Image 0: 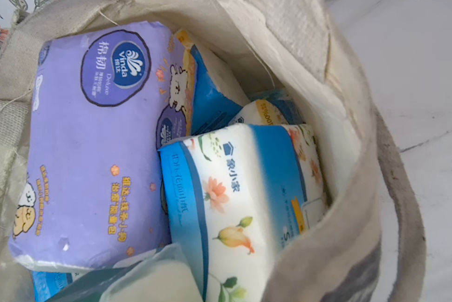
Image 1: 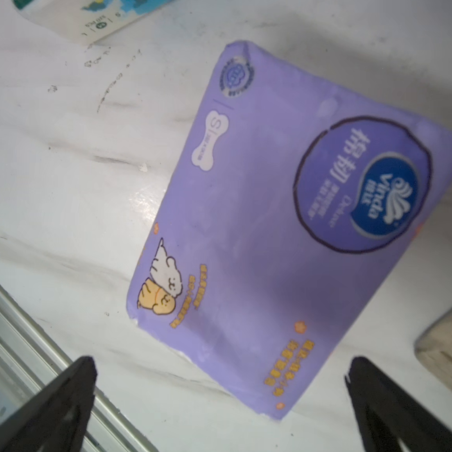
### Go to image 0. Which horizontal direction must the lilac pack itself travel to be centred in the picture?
Right

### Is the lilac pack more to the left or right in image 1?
Right

